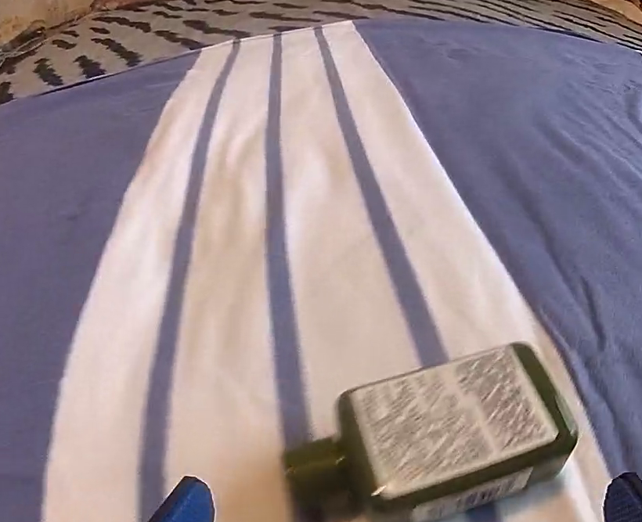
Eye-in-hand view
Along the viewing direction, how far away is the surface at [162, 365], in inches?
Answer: 7.3 inches
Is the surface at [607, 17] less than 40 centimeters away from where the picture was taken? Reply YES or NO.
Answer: NO
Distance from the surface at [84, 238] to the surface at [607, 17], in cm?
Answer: 111.6 centimeters
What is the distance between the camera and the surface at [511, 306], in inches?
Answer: 7.3 inches
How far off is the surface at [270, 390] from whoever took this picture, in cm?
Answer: 17.0 centimeters
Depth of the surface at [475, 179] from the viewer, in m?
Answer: 0.265 meters
